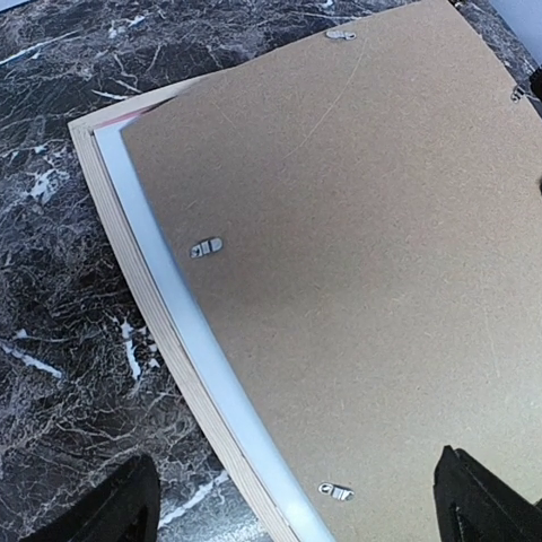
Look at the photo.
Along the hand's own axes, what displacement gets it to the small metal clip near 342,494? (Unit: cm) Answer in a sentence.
Along the gripper's own axes, the small metal clip near 342,494 is offset from the fingertips by 3 cm to the right, 15 cm down and 9 cm forward.
